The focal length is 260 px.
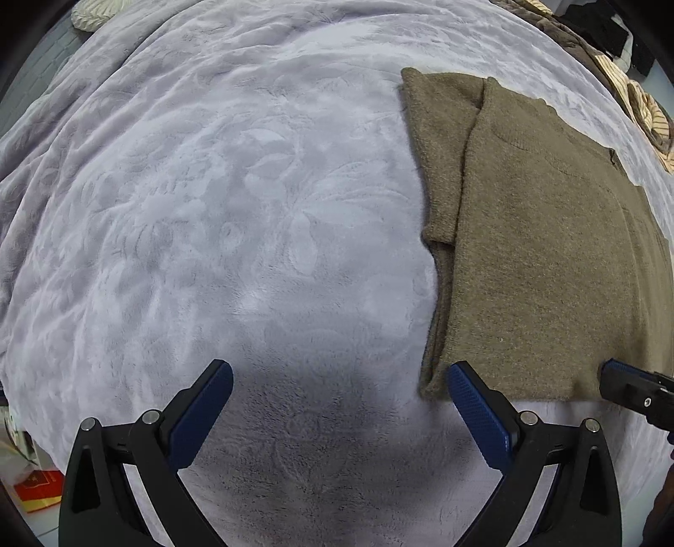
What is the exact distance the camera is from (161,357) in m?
0.15

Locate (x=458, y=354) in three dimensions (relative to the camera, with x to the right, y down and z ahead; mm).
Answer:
(69, 41, 133)

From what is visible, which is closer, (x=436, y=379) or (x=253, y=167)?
(x=436, y=379)

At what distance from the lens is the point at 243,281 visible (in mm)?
160

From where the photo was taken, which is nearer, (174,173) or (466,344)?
(466,344)

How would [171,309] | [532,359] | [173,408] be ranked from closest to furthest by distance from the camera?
[173,408], [532,359], [171,309]

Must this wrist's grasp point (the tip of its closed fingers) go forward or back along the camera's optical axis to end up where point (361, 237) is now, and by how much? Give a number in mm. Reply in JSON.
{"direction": "forward", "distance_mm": 35}

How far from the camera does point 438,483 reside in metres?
0.13

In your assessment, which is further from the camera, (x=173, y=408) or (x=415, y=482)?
(x=415, y=482)

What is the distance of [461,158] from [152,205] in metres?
0.25

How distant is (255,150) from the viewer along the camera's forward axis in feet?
0.60

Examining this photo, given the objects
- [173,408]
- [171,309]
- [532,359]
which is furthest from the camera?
[171,309]

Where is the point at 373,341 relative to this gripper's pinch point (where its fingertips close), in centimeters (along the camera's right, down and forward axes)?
(2.1, 0.0, 2.0)

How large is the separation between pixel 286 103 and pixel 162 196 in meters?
0.14

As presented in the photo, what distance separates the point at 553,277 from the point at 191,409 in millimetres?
218

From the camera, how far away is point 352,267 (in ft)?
0.53

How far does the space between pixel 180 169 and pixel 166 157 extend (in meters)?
0.03

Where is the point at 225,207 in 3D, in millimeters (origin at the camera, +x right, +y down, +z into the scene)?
(-82, -55, 172)

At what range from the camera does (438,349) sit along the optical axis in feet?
0.47

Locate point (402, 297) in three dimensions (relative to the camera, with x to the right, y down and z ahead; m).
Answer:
(0.039, 0.009, 0.156)

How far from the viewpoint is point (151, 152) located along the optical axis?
0.604ft

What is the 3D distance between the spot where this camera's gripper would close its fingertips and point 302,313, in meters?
0.04

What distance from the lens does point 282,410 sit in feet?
0.46

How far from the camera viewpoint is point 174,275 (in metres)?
0.16

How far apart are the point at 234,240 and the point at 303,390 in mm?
107

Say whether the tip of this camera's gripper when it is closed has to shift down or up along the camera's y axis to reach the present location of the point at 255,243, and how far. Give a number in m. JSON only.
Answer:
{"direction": "up", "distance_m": 0.061}

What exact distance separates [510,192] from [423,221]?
0.241 feet
